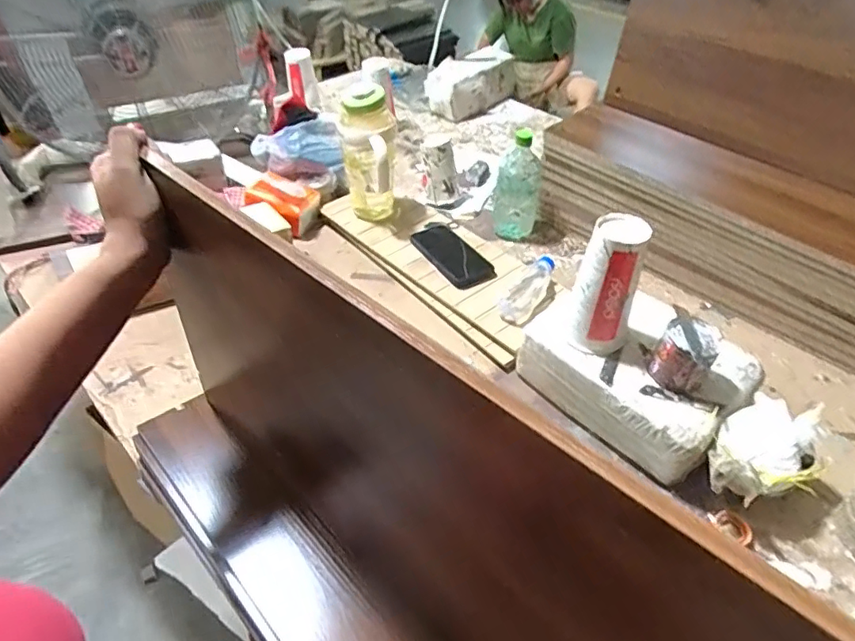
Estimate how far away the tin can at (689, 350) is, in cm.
66.6
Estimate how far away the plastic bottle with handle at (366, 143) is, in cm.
98.6
